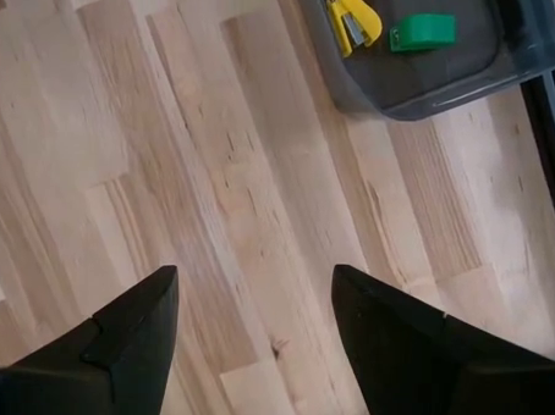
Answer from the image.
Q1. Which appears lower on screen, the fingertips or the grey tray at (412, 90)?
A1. the fingertips

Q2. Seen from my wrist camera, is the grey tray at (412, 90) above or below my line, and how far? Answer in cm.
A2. up 3.9

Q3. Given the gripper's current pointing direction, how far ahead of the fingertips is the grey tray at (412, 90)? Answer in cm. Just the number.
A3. 19.1

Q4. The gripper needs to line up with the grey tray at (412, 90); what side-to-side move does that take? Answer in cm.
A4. right 12.1

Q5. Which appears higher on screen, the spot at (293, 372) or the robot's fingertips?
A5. the robot's fingertips

